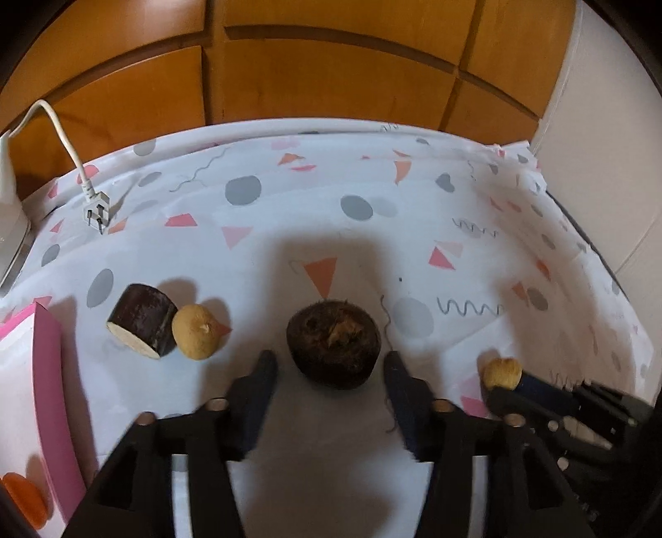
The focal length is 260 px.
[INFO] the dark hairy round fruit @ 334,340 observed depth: 11.5 cm
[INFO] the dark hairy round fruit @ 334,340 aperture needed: 4.7 cm
